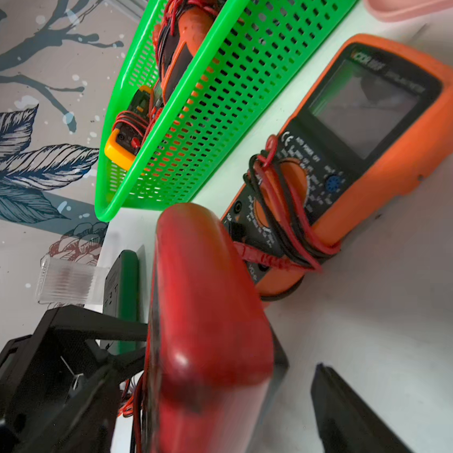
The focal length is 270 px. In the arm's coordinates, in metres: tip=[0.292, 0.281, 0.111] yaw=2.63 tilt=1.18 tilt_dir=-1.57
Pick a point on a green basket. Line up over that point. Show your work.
Green basket: at (271, 26)
Spot straight below the gripper: (353, 378)
Gap right in the image ≈ 0.018 m, ignoring height (the point only appears left of the landing spot because of the viewpoint)
Gap up in the image ≈ 0.221 m
Image right, in the arm's axes = (cos(yaw), sin(yaw)) = (cos(2.63), sin(2.63)) = (-0.872, 0.490)
Image up, in the arm's axes = (-sin(yaw), cos(yaw)) = (-0.490, -0.872)
Move = gap right × image right + gap up × image up = 0.018 × (-0.872, 0.490) + 0.221 × (-0.490, -0.872) = (-0.124, -0.184) m
New position = tip + move = (0.292, 0.281) + (-0.124, -0.184) = (0.168, 0.097) m
Distance to move = √((-0.124)² + (-0.184)²) = 0.222 m
Lined up before moving (within 0.02 m)? 0.222 ≥ 0.02, so no
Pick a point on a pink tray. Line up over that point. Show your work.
Pink tray: at (392, 4)
Spot straight below the gripper: (353, 378)
Gap right in the image ≈ 0.082 m
Gap up in the image ≈ 0.215 m
Image right, in the arm's axes = (cos(yaw), sin(yaw)) = (cos(2.63), sin(2.63)) = (-0.872, 0.490)
Image up, in the arm's axes = (-sin(yaw), cos(yaw)) = (-0.490, -0.872)
Move = gap right × image right + gap up × image up = 0.082 × (-0.872, 0.490) + 0.215 × (-0.490, -0.872) = (-0.177, -0.147) m
New position = tip + move = (0.292, 0.281) + (-0.177, -0.147) = (0.115, 0.134) m
Distance to move = √((-0.177)² + (-0.147)²) = 0.230 m
Lined up before moving (within 0.02 m)? 0.230 ≥ 0.02, so no
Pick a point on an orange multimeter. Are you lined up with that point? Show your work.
Orange multimeter: at (384, 115)
Spot straight below the gripper: (353, 378)
Gap right in the image ≈ 0.063 m
Gap up in the image ≈ 0.109 m
Image right, in the arm's axes = (cos(yaw), sin(yaw)) = (cos(2.63), sin(2.63)) = (-0.872, 0.490)
Image up, in the arm's axes = (-sin(yaw), cos(yaw)) = (-0.490, -0.872)
Move = gap right × image right + gap up × image up = 0.063 × (-0.872, 0.490) + 0.109 × (-0.490, -0.872) = (-0.108, -0.064) m
New position = tip + move = (0.292, 0.281) + (-0.108, -0.064) = (0.184, 0.217) m
Distance to move = √((-0.108)² + (-0.064)²) = 0.126 m
Lined up (within 0.02 m)? 0.126 ≥ 0.02, so no
